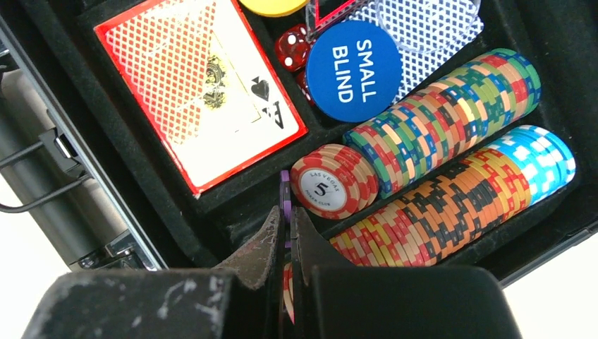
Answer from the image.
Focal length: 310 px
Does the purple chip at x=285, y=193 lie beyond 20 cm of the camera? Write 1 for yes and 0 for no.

0

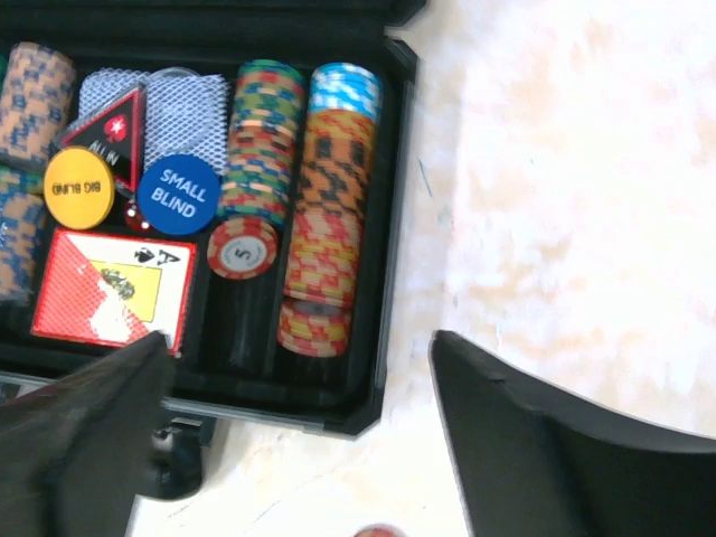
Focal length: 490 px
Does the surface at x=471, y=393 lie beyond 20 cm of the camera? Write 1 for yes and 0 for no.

0

